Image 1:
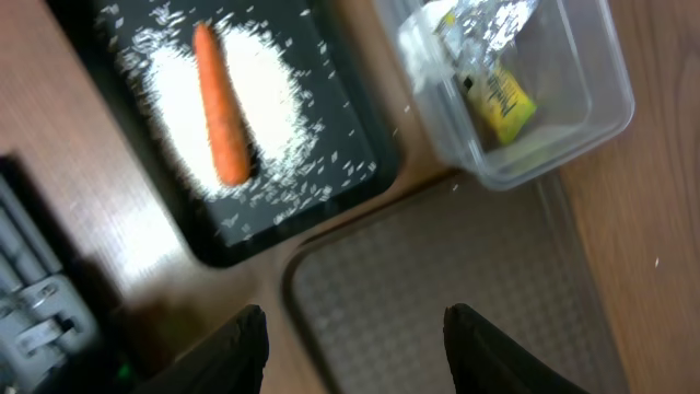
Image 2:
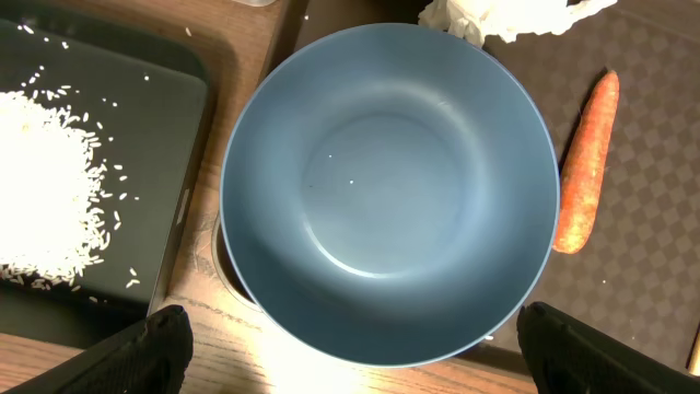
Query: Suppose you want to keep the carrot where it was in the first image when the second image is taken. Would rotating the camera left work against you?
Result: yes
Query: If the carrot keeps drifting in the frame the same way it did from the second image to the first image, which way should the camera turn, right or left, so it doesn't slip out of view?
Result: left
